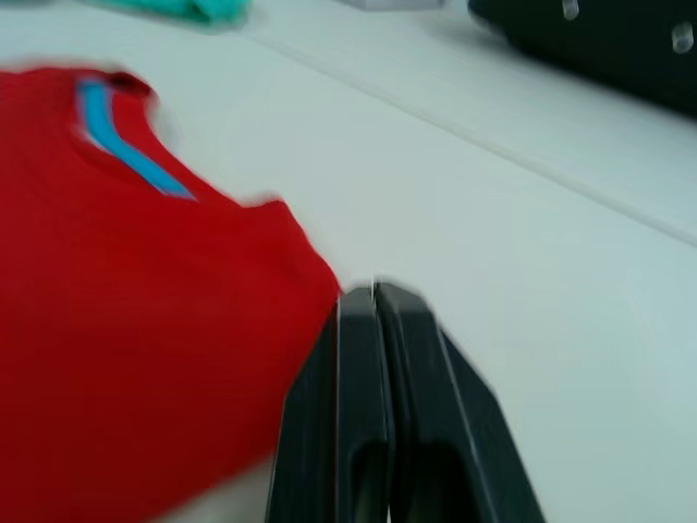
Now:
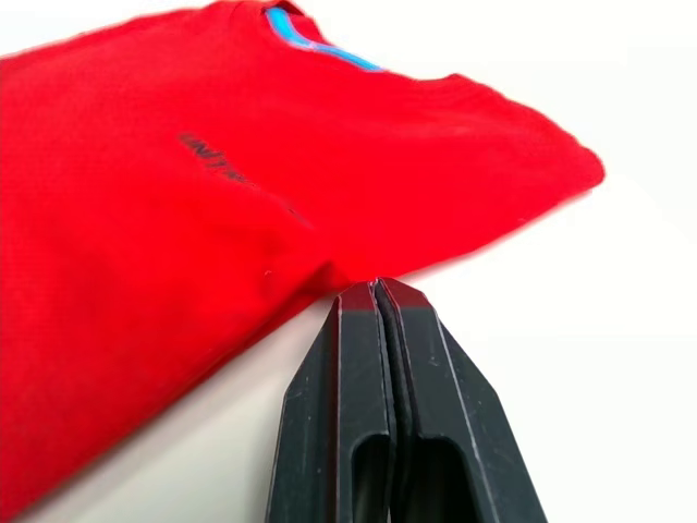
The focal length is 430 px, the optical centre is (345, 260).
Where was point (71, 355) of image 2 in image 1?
out of view
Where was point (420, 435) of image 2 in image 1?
on the gripper
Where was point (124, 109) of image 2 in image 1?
out of view
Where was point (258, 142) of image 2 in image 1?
out of view
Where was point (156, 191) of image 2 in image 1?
out of view
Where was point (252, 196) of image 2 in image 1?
out of view
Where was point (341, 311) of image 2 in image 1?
on the gripper
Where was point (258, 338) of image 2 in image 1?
out of view
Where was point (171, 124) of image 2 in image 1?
out of view
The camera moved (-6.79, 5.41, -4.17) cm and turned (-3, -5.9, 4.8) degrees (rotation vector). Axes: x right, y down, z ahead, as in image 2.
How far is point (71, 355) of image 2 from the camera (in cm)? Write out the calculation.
In image 1: out of view, so can't triangulate
Depth ≈ 8.5 cm
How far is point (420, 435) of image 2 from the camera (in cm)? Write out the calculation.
In image 1: it moves with the camera, so can't triangulate
Depth ≈ 5.5 cm
